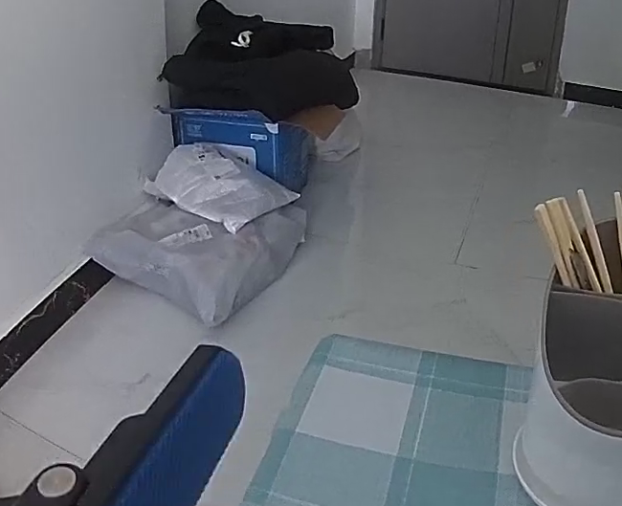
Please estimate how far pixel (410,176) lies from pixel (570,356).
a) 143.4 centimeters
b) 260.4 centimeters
a
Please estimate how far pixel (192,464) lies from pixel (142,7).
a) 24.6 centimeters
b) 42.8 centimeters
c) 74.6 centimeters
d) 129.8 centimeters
d
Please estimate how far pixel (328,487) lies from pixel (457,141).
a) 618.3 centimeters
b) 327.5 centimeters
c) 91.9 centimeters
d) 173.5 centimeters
d
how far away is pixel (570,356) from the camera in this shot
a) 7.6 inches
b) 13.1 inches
b
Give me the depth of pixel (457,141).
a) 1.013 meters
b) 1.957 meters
b
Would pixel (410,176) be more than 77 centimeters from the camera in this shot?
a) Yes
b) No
a
